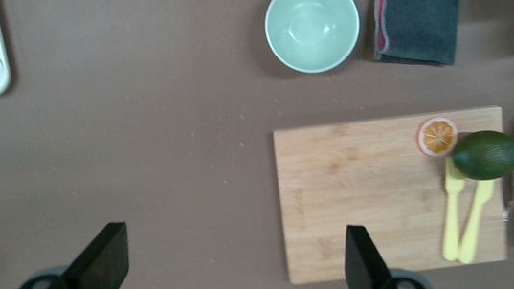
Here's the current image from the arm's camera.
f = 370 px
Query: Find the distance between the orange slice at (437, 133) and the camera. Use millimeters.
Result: Approximately 528 mm.
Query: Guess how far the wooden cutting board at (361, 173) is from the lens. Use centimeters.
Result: I'd say 54.0 cm.
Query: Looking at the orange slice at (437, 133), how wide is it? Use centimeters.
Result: The orange slice at (437, 133): about 5.7 cm.
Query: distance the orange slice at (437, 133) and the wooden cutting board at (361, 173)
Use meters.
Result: About 0.123 m apart.
